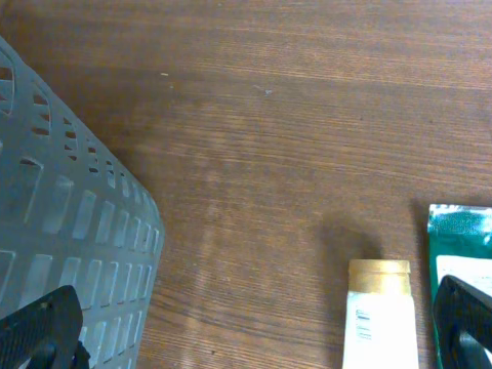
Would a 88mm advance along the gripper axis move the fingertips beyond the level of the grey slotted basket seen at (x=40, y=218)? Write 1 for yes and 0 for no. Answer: 1
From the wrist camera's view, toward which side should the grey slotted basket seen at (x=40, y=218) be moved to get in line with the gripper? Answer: Right.
